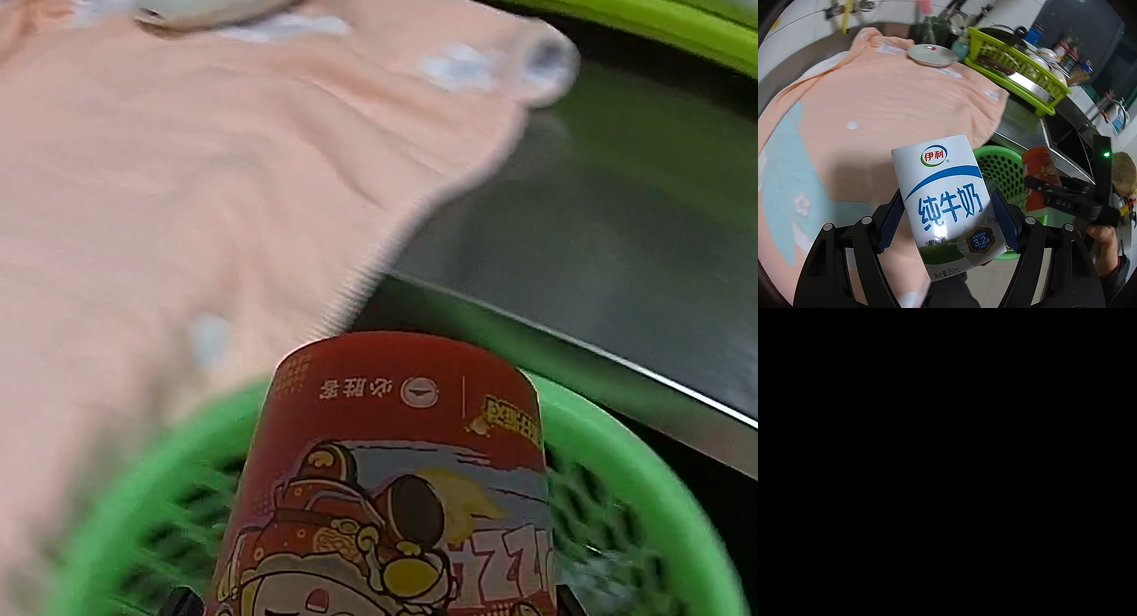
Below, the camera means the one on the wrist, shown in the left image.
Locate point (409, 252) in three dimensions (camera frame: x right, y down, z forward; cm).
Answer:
(1.2, -2.3, 25.0)

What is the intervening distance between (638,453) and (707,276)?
0.279 feet

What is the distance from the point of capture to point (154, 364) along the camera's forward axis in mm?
226

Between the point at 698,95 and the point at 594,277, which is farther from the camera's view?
the point at 698,95

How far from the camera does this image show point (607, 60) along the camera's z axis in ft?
1.155

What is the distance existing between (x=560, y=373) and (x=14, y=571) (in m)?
0.227

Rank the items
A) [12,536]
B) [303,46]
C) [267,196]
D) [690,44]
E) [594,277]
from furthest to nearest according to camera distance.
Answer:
[303,46] → [690,44] → [267,196] → [594,277] → [12,536]

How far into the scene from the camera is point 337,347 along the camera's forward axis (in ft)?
0.359

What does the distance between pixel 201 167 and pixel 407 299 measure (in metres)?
0.124

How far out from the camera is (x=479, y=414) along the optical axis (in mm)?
103

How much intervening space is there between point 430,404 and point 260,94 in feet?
0.875

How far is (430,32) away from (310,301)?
19.0 cm

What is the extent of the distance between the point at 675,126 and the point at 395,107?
0.521 feet

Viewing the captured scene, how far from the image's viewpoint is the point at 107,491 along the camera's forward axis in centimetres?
21.5

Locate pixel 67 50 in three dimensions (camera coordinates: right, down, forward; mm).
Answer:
(-266, -244, 446)

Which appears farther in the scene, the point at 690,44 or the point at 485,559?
the point at 690,44

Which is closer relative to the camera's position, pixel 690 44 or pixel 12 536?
pixel 12 536

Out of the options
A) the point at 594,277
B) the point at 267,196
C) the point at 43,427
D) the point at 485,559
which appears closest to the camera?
the point at 485,559

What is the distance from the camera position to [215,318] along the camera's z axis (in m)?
0.247

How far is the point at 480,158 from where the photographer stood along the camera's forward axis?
268mm

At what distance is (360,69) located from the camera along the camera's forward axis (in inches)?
12.26

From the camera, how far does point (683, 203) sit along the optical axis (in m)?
0.262

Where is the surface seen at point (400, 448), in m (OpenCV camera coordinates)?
(0.003, 0.023, 0.094)
